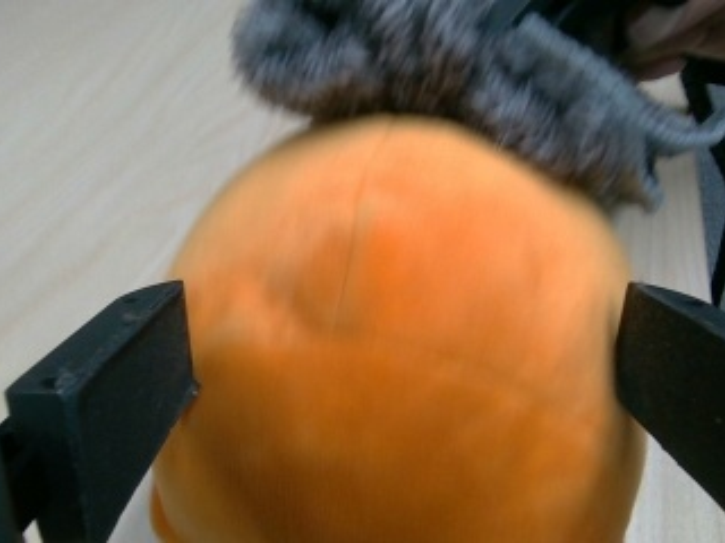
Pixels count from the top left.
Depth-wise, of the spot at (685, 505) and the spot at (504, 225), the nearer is the spot at (504, 225).
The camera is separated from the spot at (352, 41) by 0.11 m.
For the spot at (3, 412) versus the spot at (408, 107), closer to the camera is the spot at (408, 107).
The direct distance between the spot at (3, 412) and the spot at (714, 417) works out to 0.21 m.
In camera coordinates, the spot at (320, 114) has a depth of 0.12 m.
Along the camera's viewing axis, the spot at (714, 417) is 0.07 m out.
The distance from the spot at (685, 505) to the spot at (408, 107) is 0.14 m.
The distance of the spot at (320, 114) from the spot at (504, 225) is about 0.05 m.
